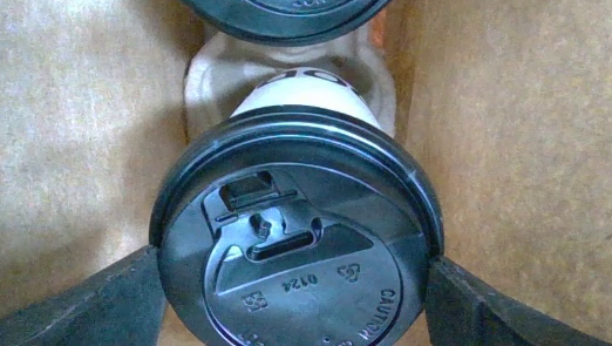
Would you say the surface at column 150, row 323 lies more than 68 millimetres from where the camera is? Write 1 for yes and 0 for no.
1
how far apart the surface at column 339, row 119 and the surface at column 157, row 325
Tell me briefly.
About 75 millimetres, straight-line.
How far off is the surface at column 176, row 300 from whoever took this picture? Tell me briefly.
About 143 millimetres.
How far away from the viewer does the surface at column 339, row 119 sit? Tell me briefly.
Looks like 133 millimetres.
